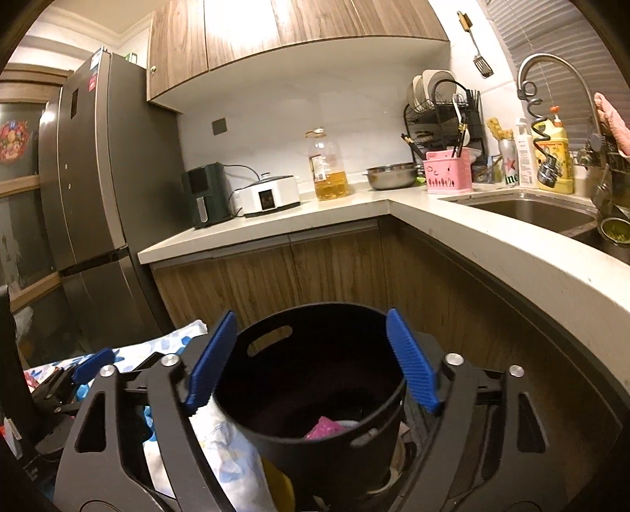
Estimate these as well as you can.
Compared with the point at (x=366, y=165), is the flowered cloth at (x=220, y=445) farther from the camera?
a. Yes
b. No
b
As seen in the photo, which lies farther from the camera: the point at (x=417, y=108) or the point at (x=232, y=173)?
a. the point at (x=232, y=173)
b. the point at (x=417, y=108)
a
Not the pixel distance, the real one: how far is the point at (x=417, y=108) from the flowered cloth at (x=220, y=445)?
a. 1323mm
b. 867mm
a
